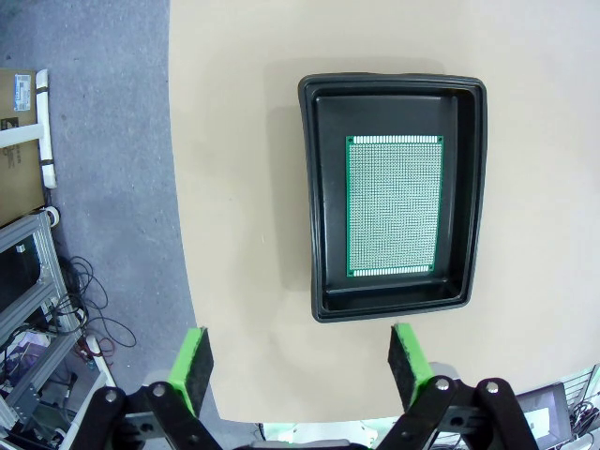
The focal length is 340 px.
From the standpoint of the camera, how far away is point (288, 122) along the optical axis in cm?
24.8

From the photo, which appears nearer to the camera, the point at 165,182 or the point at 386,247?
the point at 386,247

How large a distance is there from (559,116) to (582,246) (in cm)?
15.5

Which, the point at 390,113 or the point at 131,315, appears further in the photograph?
the point at 131,315

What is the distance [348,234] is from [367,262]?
1.24 inches

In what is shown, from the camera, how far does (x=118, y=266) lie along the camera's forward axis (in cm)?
129.2

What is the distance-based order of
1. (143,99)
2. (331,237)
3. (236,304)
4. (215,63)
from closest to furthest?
(215,63) < (331,237) < (236,304) < (143,99)

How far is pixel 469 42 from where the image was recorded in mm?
222

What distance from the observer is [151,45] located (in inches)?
39.00

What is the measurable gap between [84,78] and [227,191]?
1205 millimetres

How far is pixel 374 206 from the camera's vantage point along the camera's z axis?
269 mm

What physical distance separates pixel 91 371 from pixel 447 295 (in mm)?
1935

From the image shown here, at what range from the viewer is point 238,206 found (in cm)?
27.1

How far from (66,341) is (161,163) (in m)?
0.896

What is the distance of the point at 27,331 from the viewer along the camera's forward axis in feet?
3.809

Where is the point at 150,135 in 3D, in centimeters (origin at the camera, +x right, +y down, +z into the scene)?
(-54.1, -33.7, 110.8)

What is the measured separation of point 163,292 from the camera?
52.33 inches

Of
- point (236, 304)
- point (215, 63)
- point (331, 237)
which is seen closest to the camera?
point (215, 63)

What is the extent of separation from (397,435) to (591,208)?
36.5cm

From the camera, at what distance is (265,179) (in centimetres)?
26.3

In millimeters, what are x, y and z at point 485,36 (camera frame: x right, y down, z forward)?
(154, -161, 219)

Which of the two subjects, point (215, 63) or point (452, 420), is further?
point (215, 63)

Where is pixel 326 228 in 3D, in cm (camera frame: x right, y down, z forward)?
(2.2, 0.0, 27.4)
